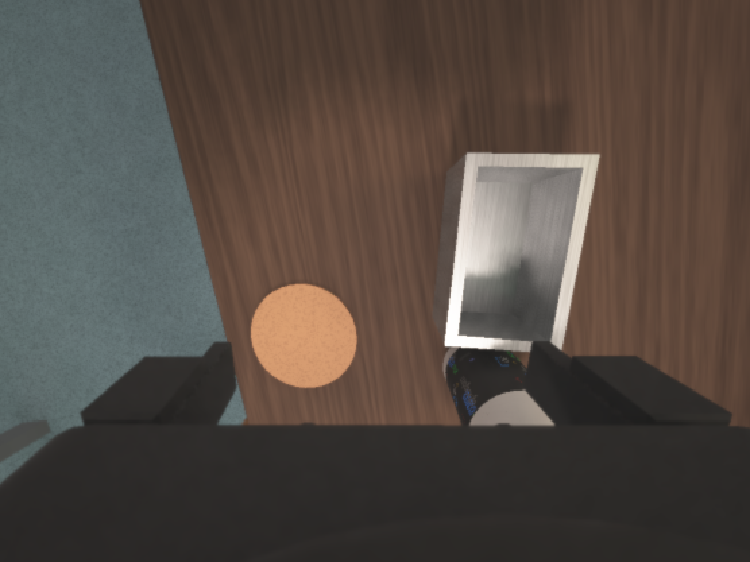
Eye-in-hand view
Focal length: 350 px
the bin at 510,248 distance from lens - 0.28 meters.
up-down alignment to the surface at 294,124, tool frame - 0.10 meters up.
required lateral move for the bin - Right.
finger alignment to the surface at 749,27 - 0.25 meters right, 0.15 meters up.
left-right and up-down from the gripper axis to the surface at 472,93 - 0.08 meters right, 0.12 meters up.
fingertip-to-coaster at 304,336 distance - 0.21 meters.
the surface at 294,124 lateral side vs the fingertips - Left.
